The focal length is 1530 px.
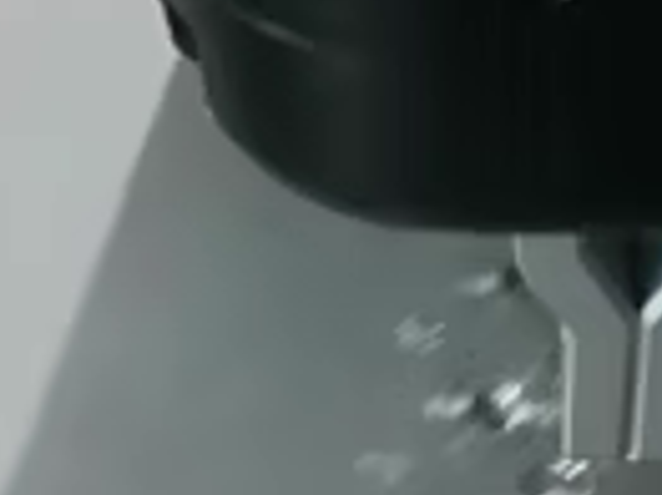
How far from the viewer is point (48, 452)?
21.8 centimetres

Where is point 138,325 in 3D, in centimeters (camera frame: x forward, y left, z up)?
(22.6, 2.7, -1.1)

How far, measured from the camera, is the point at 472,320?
213 mm

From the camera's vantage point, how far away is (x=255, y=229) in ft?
0.754

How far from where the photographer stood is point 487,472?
0.202 metres

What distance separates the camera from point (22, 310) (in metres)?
0.234

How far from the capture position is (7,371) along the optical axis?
0.750 ft

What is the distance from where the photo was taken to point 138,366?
22.3cm

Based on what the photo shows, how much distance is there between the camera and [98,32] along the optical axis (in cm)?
25.7

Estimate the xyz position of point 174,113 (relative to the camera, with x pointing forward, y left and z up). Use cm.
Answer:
(24.5, 2.4, 2.1)

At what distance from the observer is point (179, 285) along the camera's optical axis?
228 millimetres

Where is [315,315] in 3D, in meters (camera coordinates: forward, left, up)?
(0.220, 0.002, -0.010)
